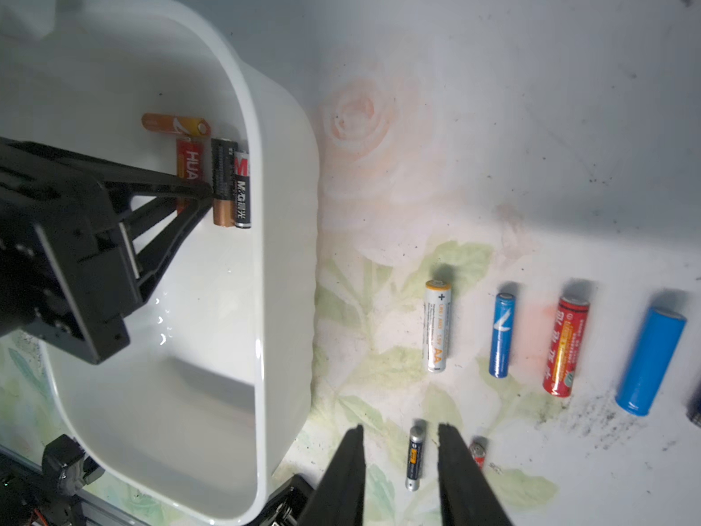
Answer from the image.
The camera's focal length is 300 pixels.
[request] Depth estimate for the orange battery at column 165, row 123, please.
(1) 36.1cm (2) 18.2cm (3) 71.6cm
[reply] 2
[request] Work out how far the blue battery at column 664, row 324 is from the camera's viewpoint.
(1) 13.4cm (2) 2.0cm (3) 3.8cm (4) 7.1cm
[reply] 1
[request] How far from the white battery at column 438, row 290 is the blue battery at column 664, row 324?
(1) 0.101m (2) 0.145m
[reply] 1
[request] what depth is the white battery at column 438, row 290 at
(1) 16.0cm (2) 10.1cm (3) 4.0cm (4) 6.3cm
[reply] 1
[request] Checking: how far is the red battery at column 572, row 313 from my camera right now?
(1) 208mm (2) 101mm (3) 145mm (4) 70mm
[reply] 3
